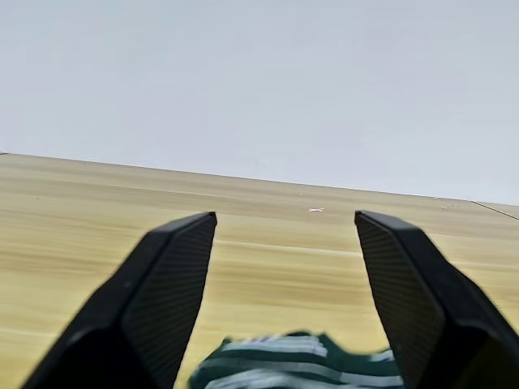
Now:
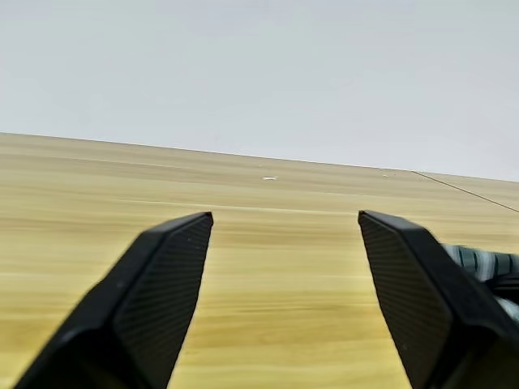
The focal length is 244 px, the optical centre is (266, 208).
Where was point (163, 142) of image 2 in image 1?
[230, 175]
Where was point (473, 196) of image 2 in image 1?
out of view
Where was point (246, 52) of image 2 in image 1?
[320, 86]
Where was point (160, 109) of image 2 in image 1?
[230, 143]
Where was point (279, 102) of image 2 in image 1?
[351, 134]
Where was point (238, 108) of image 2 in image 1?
[307, 141]
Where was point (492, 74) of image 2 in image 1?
out of view
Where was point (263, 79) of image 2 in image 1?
[335, 112]
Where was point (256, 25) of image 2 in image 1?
[332, 59]
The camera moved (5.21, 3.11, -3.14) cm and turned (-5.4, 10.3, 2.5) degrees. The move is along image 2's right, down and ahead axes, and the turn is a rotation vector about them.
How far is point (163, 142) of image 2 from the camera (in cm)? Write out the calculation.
In image 1: (230, 175)
Lens distortion: small
With the camera's turn undone = (230, 175) rotated by (5.4, -10.3, -2.5) degrees = (180, 152)
Parallax in x = 180 - 163 = 17 px
Pixels from centre = 180 - 266 = -86 px
Depth = (focal length * move right - pixels from centre * move ahead) / parallax = (244 * 5.21 - (-86) * (-3.14)) / 17 = (1271.24 - 270.04) / 17 = 1001.2 / 17 = 58.9 cm
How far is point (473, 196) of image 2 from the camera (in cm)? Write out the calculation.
In image 1: out of view, so can't triangulate
Depth by eye: about 63.8 cm
